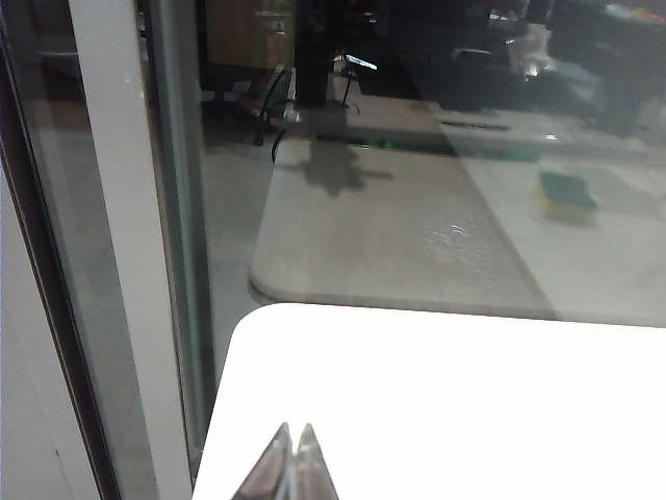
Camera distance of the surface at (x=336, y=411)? Approximately 34.4 cm
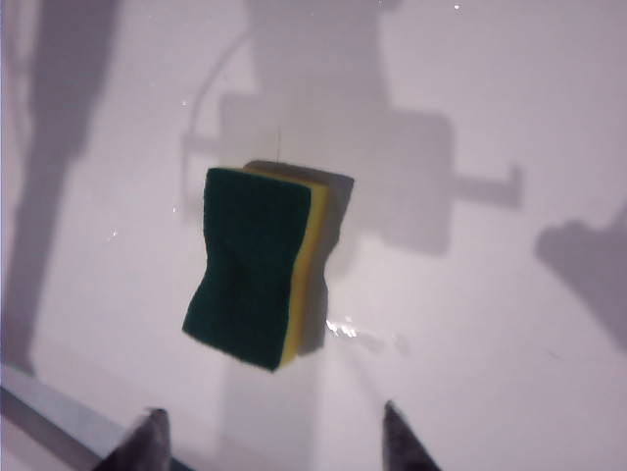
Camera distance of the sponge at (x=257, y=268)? Approximately 23.0 cm
